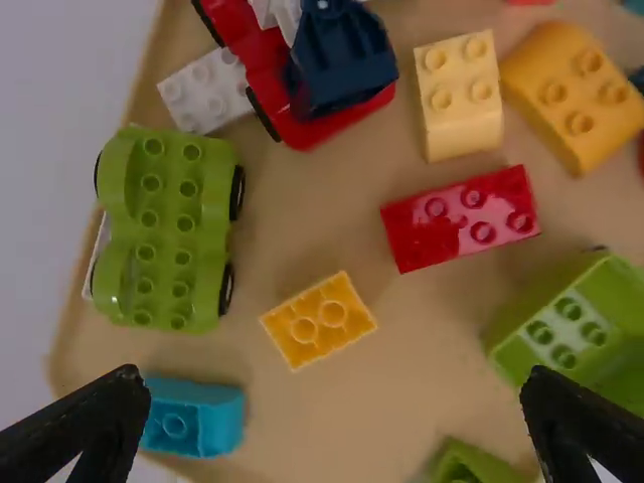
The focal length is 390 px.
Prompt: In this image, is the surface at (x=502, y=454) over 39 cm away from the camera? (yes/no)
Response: No.

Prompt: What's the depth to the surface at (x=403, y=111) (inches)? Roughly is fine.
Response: 7

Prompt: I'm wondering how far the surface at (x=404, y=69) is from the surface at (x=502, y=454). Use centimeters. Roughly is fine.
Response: 21

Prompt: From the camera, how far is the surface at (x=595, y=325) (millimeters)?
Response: 175

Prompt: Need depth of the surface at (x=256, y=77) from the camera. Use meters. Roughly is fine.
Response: 0.16

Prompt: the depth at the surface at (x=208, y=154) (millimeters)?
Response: 179

